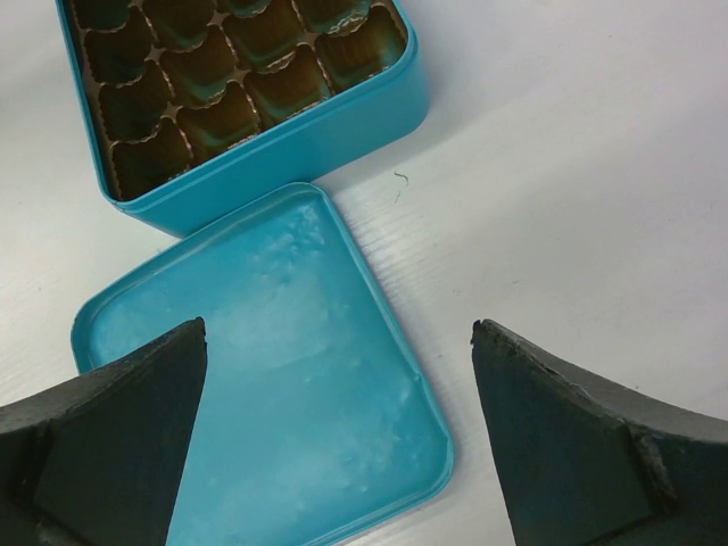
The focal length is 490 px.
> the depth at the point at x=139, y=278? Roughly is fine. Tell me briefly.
It's 30 cm away.
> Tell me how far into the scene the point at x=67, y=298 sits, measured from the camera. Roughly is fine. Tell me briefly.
The point at x=67, y=298 sits about 32 cm away.
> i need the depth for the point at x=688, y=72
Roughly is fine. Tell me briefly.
It's about 26 cm away.
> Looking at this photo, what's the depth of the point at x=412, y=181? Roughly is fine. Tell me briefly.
I'd say 28 cm.
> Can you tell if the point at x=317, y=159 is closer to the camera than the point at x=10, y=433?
nope
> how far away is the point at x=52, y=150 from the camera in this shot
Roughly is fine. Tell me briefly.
I'd estimate 35 cm.
